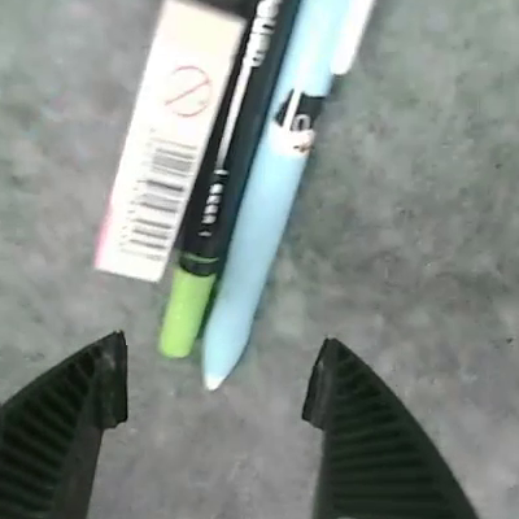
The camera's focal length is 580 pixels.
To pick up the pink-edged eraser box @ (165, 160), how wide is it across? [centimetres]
1.6
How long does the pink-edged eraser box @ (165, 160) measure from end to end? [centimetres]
5.8
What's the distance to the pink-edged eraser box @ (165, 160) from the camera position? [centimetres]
12.1
